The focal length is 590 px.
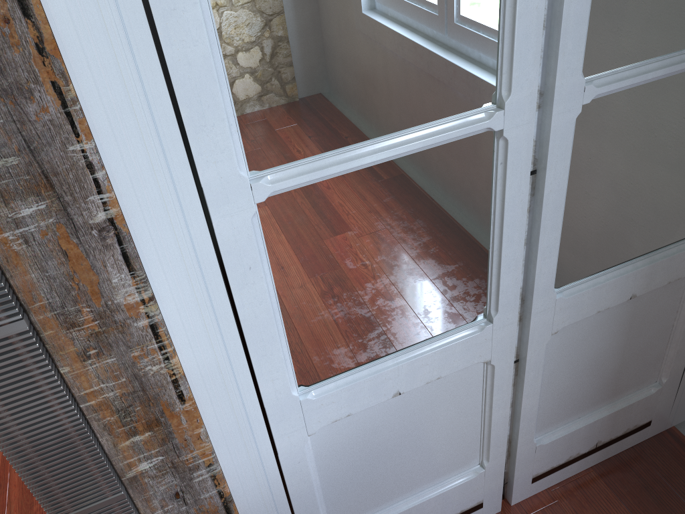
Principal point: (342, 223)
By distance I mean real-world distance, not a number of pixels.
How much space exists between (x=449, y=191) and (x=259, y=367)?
0.42 meters

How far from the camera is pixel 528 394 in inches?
52.6

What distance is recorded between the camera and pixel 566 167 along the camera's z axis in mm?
1012

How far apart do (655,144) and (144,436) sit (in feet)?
3.36

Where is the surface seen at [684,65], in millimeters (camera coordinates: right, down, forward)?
(575, -265, 996)

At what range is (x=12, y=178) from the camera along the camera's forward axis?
0.67 metres

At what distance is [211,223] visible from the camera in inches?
31.6

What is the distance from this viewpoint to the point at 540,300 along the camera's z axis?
3.85 feet

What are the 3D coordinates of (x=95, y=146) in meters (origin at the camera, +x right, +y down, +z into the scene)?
(-0.29, -0.09, 0.69)

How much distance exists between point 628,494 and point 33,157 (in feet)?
5.42

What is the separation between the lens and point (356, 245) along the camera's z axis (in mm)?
939

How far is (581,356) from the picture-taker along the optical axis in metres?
1.37

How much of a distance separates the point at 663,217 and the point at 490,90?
58 centimetres

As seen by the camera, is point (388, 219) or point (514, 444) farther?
point (514, 444)

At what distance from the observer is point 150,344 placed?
0.86 meters

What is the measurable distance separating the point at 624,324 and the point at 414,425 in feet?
1.81

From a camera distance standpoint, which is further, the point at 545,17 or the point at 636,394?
the point at 636,394

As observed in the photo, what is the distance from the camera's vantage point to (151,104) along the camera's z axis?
2.27 feet

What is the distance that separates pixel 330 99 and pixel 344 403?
592 mm

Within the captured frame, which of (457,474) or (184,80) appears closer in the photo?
(184,80)

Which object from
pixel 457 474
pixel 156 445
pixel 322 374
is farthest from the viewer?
pixel 457 474

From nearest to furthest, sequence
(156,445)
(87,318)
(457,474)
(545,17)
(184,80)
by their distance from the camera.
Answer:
1. (184,80)
2. (87,318)
3. (545,17)
4. (156,445)
5. (457,474)

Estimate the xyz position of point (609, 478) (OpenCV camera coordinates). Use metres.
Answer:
(0.73, 0.70, 1.63)
